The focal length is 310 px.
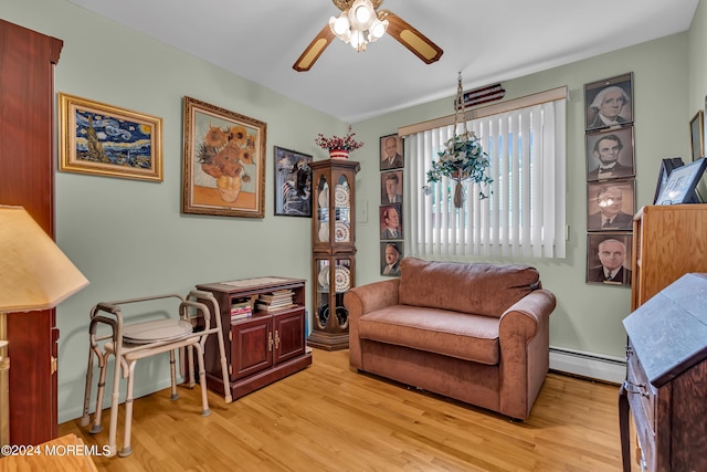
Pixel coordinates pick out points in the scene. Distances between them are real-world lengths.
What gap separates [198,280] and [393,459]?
6.23 ft

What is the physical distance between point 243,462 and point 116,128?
7.13ft

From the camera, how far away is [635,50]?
233 centimetres

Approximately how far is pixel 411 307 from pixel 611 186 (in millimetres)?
1816

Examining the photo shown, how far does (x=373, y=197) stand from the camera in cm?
371

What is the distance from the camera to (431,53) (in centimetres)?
172

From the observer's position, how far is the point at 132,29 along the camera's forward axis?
2.14 m

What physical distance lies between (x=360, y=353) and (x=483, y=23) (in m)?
2.55

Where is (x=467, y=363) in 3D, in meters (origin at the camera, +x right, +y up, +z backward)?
(0.75, -0.83, -2.04)

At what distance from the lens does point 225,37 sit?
2242 millimetres

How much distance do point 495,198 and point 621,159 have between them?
35.9 inches

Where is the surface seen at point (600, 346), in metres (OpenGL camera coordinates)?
(1.94, -0.87, -2.46)

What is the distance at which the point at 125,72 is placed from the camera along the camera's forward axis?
6.96 ft

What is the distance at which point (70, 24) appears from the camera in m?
1.90

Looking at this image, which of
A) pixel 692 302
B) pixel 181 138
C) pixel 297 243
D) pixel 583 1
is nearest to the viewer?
pixel 692 302

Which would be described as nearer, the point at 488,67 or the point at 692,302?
the point at 692,302

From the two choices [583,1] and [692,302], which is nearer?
[692,302]

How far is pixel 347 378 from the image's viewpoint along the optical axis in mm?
2512

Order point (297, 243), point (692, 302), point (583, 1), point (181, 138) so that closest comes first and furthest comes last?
point (692, 302) → point (583, 1) → point (181, 138) → point (297, 243)

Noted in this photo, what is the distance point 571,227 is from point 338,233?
2109 mm

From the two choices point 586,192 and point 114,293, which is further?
point 586,192

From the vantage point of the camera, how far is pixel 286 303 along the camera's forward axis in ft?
8.77

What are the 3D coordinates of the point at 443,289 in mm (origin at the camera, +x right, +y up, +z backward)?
(778, -458, -2703)
